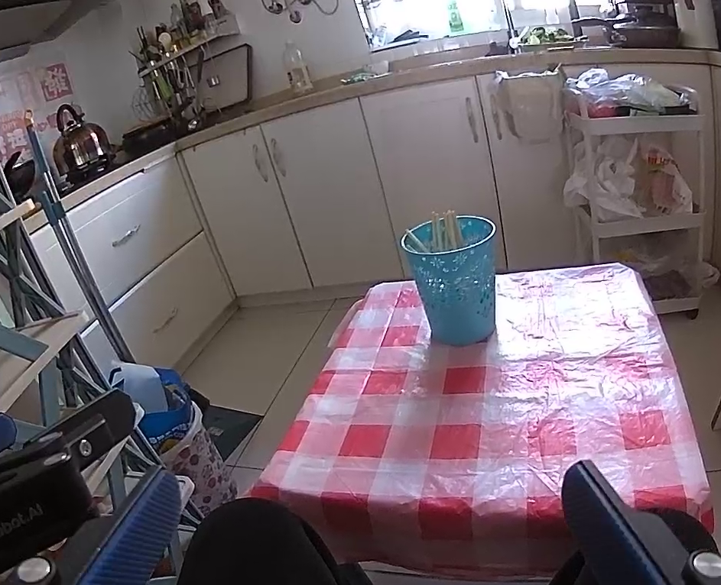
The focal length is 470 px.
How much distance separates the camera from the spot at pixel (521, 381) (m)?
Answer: 0.581 metres.
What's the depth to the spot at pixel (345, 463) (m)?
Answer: 0.528 metres.
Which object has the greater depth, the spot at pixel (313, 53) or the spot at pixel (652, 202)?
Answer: The spot at pixel (313, 53).
